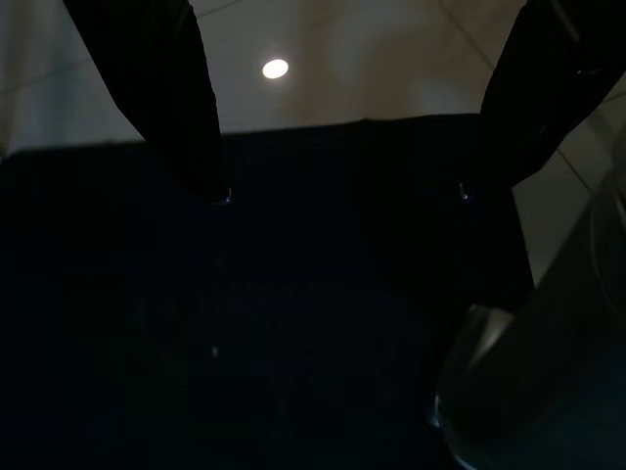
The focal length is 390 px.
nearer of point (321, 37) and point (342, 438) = point (342, 438)
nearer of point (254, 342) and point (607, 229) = point (607, 229)
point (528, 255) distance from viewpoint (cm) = 62.4
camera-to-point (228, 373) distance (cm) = 57.8
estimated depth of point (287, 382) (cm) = 57.1
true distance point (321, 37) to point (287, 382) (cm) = 69.2
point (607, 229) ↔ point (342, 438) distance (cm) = 48.6
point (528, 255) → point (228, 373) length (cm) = 50.6
